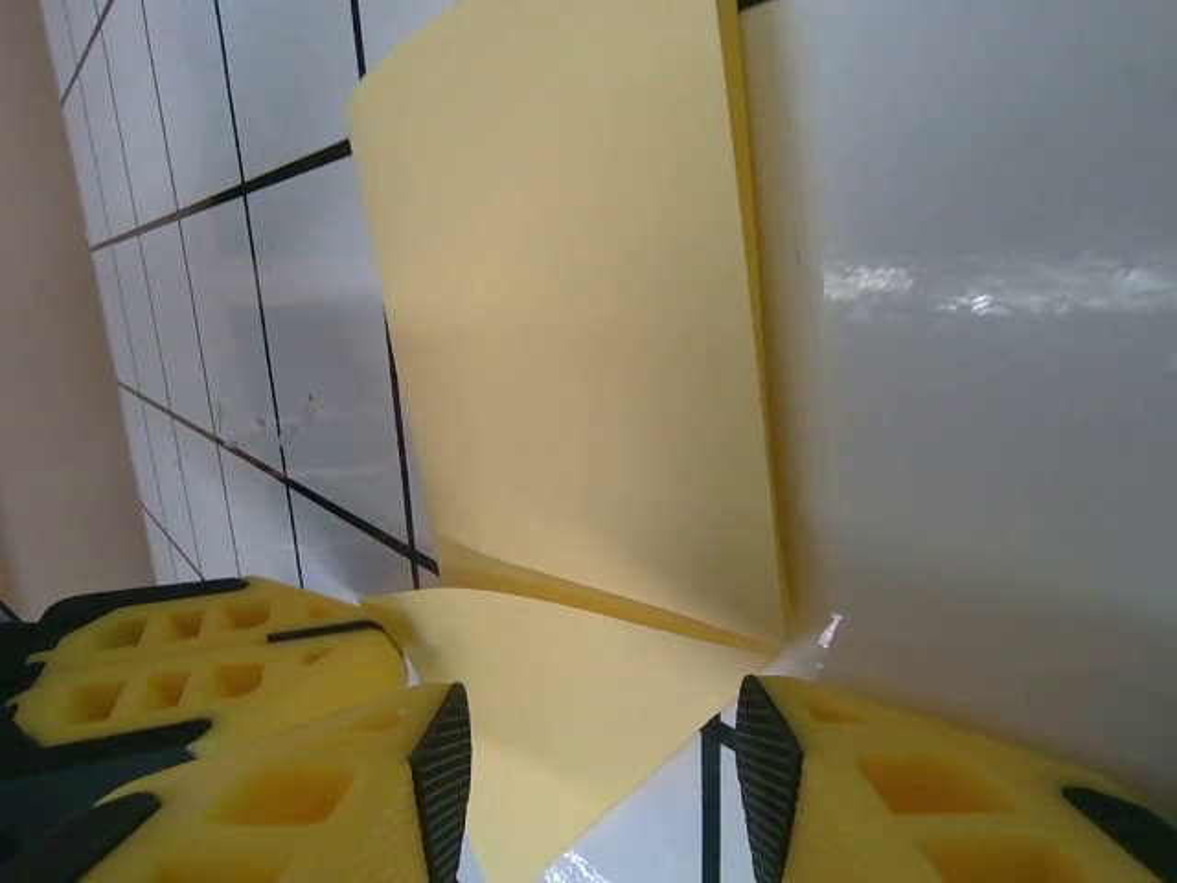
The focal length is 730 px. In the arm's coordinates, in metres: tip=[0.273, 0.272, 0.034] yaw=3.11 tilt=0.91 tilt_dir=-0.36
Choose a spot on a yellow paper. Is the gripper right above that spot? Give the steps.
Yellow paper: at (548, 148)
Where the gripper would land: (714, 664)
Gap right in the picture ~ -0.032 m
Gap up in the picture ~ 0.075 m
Picture right, in the arm's axes = (cos(yaw), sin(yaw)) = (cos(3.11), sin(3.11)) = (-1.000, 0.032)
Picture up, in the arm's axes = (-sin(yaw), cos(yaw)) = (-0.032, -1.000)
Move = gap right * picture right + gap up * picture up = -0.032 * (-1.000, 0.032) + 0.075 * (-0.032, -1.000) = (0.030, -0.076) m
Goal = tip + move = (0.273, 0.272) + (0.030, -0.076) = (0.303, 0.196) m
Length of the move = sqrt(0.030**2 + (-0.076)**2) = 0.082 m
Lined up (within 0.02 m)? 0.082 >= 0.02, so no
